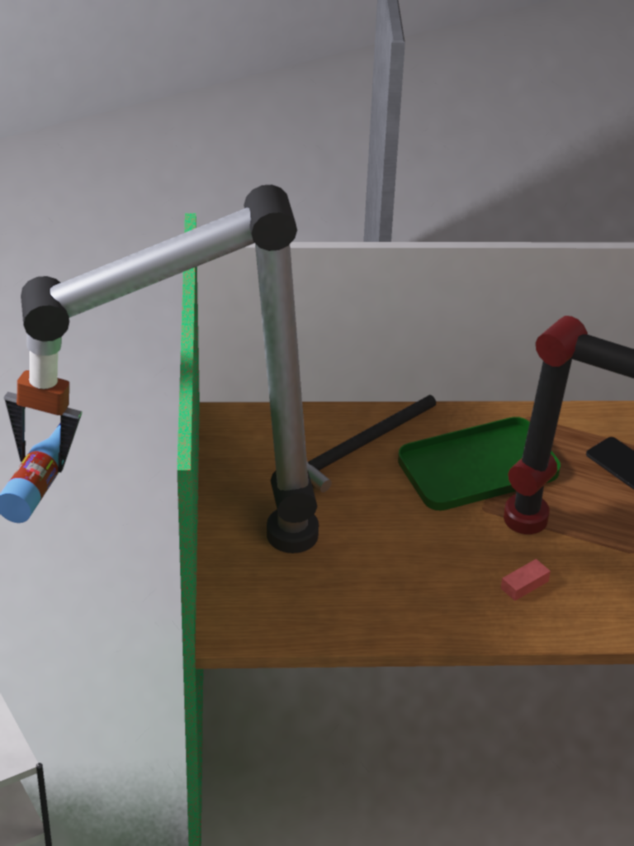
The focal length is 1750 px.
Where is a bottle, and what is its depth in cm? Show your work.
Position in the image: (30, 480)
Edges: (21, 463), (51, 483)
Size in the image = sqrt((51 - 21)^2 + (483 - 463)^2) = 36 px
True size: about 5.8 cm
Depth = focal length * true size / size in the image = 1750 * 5.8 / 36 = 281.9 cm
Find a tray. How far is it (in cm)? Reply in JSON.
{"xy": [466, 463], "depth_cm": 324.1}
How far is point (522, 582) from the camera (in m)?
2.982
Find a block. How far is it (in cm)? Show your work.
Position in the image: (525, 579)
Edges: (505, 591), (545, 568)
Size in the image = sqrt((545 - 505)^2 + (591 - 568)^2) = 46 px
True size: about 8.4 cm
Depth = focal length * true size / size in the image = 1750 * 8.4 / 46 = 319.6 cm
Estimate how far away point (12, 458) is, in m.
4.173
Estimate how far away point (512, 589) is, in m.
2.977
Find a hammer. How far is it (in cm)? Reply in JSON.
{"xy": [363, 439], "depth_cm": 325.5}
